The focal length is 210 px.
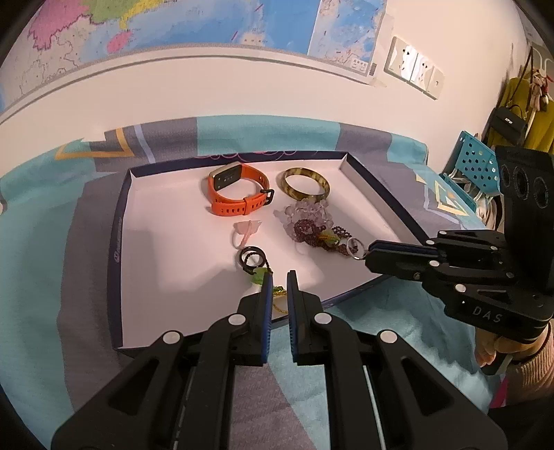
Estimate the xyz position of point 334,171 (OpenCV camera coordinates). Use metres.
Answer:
(0.084, -0.079, 0.309)

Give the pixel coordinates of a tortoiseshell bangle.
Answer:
(305, 185)

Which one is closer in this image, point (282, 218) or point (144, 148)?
point (282, 218)

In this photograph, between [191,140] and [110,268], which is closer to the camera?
[110,268]

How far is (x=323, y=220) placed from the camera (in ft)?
0.689

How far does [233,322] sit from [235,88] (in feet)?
1.000

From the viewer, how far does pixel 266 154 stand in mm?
252

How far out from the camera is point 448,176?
2.255 feet

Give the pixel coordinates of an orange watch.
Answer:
(238, 194)

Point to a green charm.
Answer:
(260, 276)

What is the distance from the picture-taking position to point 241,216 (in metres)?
0.208

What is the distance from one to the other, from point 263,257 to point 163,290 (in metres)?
0.087

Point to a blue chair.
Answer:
(474, 166)

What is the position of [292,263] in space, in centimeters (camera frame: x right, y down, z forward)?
(1.2, 3.5, 18.3)

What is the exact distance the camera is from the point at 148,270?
0.147m

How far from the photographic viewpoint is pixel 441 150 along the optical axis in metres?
0.591

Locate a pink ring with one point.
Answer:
(245, 232)

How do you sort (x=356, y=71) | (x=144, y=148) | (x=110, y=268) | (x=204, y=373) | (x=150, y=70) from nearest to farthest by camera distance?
(x=204, y=373) → (x=110, y=268) → (x=150, y=70) → (x=144, y=148) → (x=356, y=71)

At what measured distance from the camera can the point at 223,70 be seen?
235 mm

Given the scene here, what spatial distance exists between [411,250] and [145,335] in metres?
0.195

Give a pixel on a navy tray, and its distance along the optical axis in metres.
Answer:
(121,242), 0.138 metres

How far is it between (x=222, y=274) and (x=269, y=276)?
6.2 centimetres

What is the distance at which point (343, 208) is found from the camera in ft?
0.823
